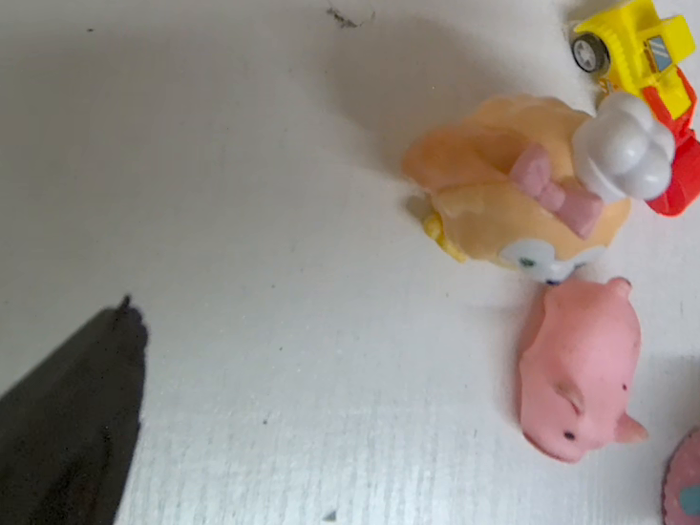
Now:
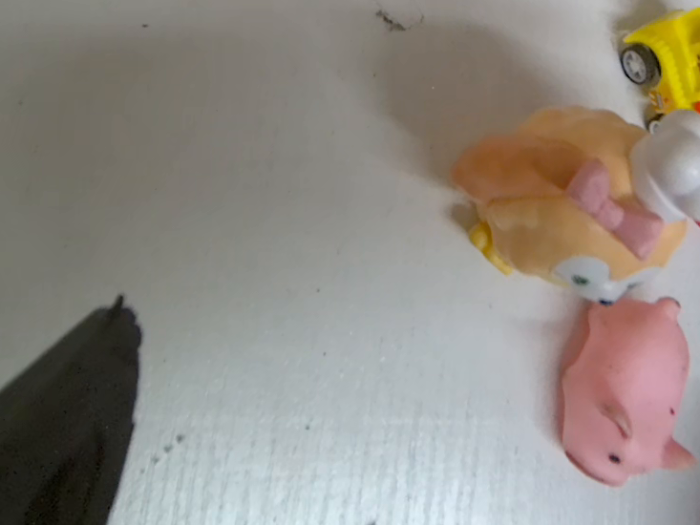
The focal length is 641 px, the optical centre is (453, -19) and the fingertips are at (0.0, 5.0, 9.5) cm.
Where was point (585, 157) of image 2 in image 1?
[528, 143]
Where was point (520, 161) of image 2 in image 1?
[465, 149]
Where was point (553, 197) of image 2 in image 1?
[497, 182]
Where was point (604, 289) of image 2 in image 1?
[550, 270]
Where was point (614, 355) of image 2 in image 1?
[568, 336]
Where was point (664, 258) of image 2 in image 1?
[607, 237]
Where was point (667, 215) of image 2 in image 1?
[607, 194]
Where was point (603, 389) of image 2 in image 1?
[557, 369]
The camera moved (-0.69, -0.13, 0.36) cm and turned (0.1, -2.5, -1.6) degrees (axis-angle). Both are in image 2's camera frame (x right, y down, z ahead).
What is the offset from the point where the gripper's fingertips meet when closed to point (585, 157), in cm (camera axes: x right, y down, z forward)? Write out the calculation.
Match in image 1: (528, 143)
Lens distortion: small
Corrected for the turn = (528, 143) rotated by (-0.1, 2.5, 1.6) degrees = (552, 148)
Parallax in x = 552 - 585 = -33 px
Pixels from centre = 552 - 453 = 99 px
Depth = (focal length × move right - pixels from centre × move ahead) / parallax = (641 × (-0.69) - 99 × 0.36) / (-33) = (-442.29 - 35.64) / (-33) = -477.93 / (-33) = 14.5 cm
Right of the camera ≈ 3.0 cm
Down from the camera ≈ 3.7 cm
From the fingertips = (right, down, depth) - fingertips = (3.0, 3.7, 14.5) - (0.0, 5.0, 9.5) = (3.0, -1.3, 5.0) cm
Between the fingers? no
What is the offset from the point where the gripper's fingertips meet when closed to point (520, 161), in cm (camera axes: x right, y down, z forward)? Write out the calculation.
Match in image 1: (465, 149)
Lens distortion: small
Corrected for the turn = (465, 149) rotated by (-0.1, 2.5, 1.6) degrees = (488, 151)
Parallax in x = 488 - 520 = -32 px
Pixels from centre = 488 - 453 = 35 px
Depth = (focal length × move right - pixels from centre × move ahead) / parallax = (641 × (-0.69) - 35 × 0.36) / (-32) = (-442.29 - 12.6) / (-32) = -454.89 / (-32) = 14.2 cm
Right of the camera ≈ 1.5 cm
Down from the camera ≈ 3.7 cm
From the fingertips = (right, down, depth) - fingertips = (1.5, 3.7, 14.2) - (0.0, 5.0, 9.5) = (1.5, -1.3, 4.7) cm
Between the fingers? no
